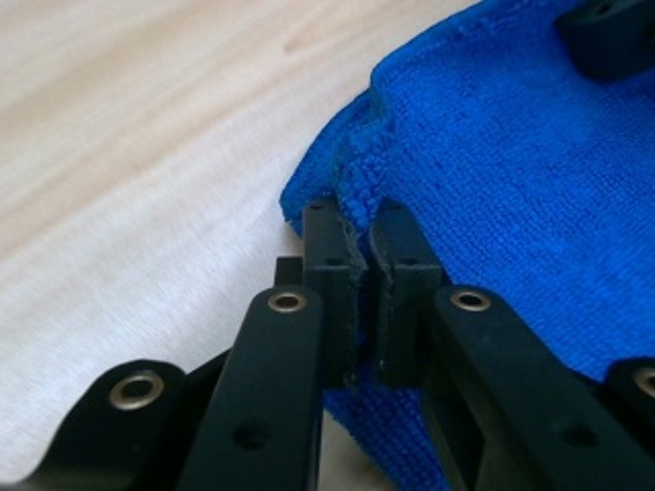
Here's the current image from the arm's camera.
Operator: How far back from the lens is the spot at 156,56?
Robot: 5.7in
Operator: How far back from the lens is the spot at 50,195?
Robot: 4.9in
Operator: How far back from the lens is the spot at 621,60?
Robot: 4.1in
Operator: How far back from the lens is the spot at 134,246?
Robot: 4.7in
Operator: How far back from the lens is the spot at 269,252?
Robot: 4.7in
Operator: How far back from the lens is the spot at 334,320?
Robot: 3.2in
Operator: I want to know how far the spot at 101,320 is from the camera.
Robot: 4.3in
